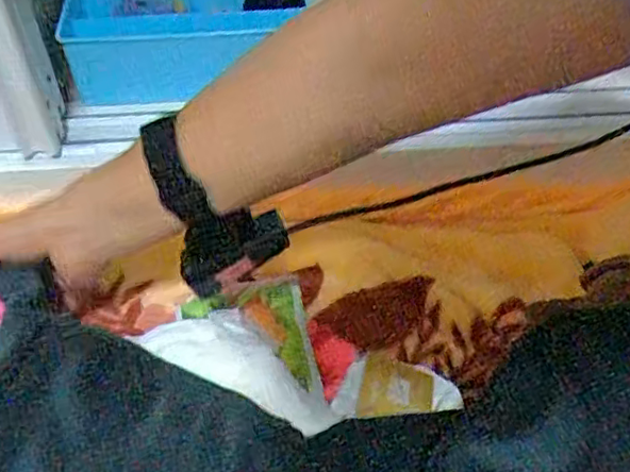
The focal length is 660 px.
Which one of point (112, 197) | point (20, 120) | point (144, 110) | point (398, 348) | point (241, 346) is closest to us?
point (112, 197)

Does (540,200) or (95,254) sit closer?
(95,254)

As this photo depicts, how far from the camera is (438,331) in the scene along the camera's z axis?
1.730 feet

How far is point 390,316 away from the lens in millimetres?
533

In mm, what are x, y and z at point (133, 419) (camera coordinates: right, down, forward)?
(-111, 112, 403)

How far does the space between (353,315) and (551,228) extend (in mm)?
239

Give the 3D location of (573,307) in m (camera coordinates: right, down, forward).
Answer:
(0.200, 0.056, 0.511)

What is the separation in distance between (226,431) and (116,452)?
6.6 centimetres

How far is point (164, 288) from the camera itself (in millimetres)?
548

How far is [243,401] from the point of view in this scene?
0.41m

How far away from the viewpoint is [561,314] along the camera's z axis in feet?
1.67

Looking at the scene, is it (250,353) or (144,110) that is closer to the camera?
(250,353)

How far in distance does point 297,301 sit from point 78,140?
27.2 centimetres

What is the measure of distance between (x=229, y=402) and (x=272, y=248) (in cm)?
10.0

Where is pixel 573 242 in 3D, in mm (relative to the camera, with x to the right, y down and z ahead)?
(251, 7, 641)

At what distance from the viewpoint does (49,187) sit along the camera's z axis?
1.974 feet

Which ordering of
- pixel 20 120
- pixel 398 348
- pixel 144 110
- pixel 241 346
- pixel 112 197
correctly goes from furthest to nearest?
pixel 144 110, pixel 20 120, pixel 398 348, pixel 241 346, pixel 112 197

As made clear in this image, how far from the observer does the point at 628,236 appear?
641mm

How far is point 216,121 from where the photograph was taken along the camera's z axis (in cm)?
38.3

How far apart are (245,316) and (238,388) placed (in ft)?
0.31

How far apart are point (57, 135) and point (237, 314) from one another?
26.2 cm

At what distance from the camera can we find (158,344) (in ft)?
1.45

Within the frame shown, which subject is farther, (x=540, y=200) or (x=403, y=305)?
(x=540, y=200)
